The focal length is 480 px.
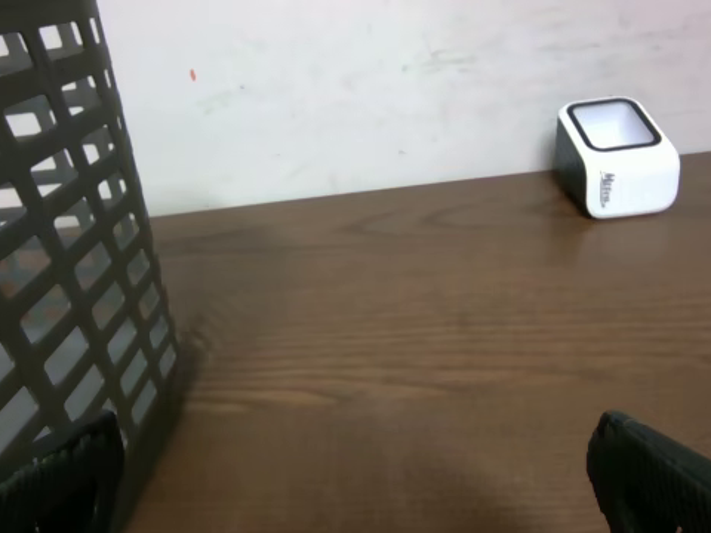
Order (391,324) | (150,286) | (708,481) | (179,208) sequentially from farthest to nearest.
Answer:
(179,208), (391,324), (150,286), (708,481)

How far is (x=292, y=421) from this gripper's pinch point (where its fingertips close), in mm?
229

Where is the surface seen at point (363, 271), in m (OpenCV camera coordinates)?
(0.007, 0.005, 0.451)

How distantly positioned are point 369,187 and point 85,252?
16.84 inches

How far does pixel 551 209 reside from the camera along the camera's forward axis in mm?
504

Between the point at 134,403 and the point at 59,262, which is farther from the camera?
the point at 134,403

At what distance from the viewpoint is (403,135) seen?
1.895ft

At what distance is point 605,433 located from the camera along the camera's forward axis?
3.52 inches

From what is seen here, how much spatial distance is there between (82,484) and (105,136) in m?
0.212

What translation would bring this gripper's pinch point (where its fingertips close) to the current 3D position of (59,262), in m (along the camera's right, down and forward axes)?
(-0.124, -0.035, 0.107)

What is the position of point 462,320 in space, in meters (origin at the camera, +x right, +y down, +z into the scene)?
(0.083, 0.042, 0.374)

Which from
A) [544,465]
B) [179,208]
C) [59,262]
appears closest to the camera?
[59,262]

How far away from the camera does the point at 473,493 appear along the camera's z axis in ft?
0.830

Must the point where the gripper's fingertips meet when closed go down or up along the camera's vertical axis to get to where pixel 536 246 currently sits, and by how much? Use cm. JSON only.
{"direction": "up", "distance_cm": 5.3}

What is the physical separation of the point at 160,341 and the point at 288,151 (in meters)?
0.351

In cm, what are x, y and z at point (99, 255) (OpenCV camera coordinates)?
(-12.8, -0.6, 23.9)

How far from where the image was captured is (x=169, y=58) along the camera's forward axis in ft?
1.760

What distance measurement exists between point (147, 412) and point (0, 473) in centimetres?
22.8

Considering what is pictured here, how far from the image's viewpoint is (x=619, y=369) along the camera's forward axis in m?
0.311

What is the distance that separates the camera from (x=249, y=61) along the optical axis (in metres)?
0.537

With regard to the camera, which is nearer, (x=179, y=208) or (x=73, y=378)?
(x=73, y=378)

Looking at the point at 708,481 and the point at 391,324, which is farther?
the point at 391,324

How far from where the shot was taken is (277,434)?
0.994ft

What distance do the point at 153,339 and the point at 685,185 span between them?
0.541 m

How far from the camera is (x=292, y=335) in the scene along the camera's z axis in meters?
0.385

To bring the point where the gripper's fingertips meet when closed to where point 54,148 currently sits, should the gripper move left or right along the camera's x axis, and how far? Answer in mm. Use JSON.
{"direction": "left", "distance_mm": 126}

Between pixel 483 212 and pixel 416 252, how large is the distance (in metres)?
0.106
